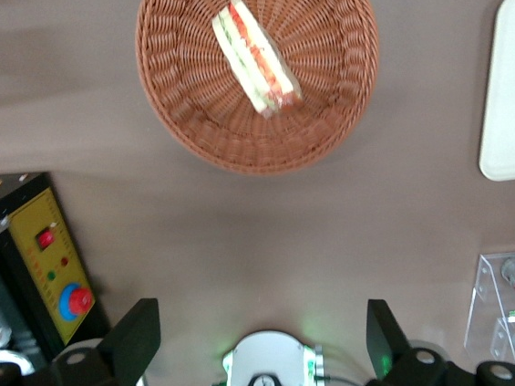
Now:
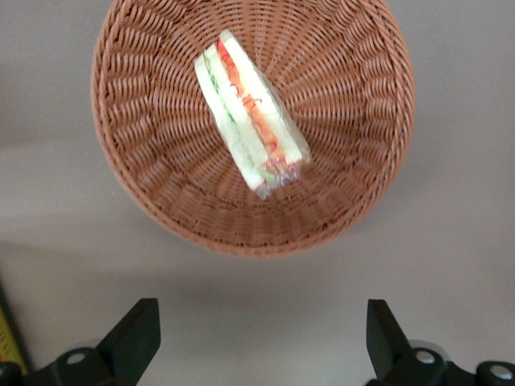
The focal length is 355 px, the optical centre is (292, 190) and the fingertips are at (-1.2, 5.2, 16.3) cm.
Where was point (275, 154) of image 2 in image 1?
[275, 87]
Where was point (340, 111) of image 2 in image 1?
[324, 59]
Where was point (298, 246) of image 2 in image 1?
[293, 165]
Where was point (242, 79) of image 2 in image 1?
[249, 33]
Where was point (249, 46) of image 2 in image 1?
[253, 8]
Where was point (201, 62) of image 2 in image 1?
[217, 21]
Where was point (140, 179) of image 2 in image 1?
[172, 114]
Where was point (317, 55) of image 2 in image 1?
[305, 14]
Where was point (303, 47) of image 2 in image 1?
[295, 8]
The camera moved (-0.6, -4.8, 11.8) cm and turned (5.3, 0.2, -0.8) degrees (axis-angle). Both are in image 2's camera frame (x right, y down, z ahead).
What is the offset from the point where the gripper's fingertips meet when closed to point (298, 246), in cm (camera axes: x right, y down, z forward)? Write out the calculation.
Match in image 1: (293, 165)
Lens distortion: small
Without the rotation = (293, 165) rotated by (-5.3, -0.2, 0.8) degrees = (292, 198)
Parallax in y = 198 - 246 = -48 px
Pixels from centre = 198 - 190 = 8 px
Depth = (focal length * move down - pixels from centre * move ahead) / parallax = (355 * (-4.8) - 8 * 11.8) / (-48) = (-1704 - 94.4) / (-48) = -1798.4 / (-48) = 37.5 cm
Right of the camera = (x - centre x) * depth / focal length = (298 - 292) * 37.5 / 355 = 0.6 cm
Down from the camera = (y - centre y) * depth / focal length = (246 - 190) * 37.5 / 355 = 5.9 cm
From the fingertips = (right, down, depth) - fingertips = (0.6, 5.9, 37.5) - (-1.2, 5.2, 16.3) = (1.8, 0.7, 21.2) cm
Between the fingers? no
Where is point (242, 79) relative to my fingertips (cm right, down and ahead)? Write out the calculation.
Match in image 1: (249, 33)
Lens distortion: small
Without the rotation = (249, 33) rotated by (-5.3, -0.2, 0.8) degrees = (251, 70)
Parallax in x = 251 - 242 = 9 px, too small to triangulate
Estimated depth: about 29.1 cm
Right of the camera = (x - centre x) * depth / focal length = (242 - 292) * 29.1 / 355 = -4.1 cm
Down from the camera = (y - centre y) * depth / focal length = (79 - 190) * 29.1 / 355 = -9.1 cm
From the fingertips = (right, down, depth) - fingertips = (-4.1, -9.1, 29.1) - (-1.2, 5.2, 16.3) = (-2.9, -14.3, 12.8) cm
Between the fingers? no
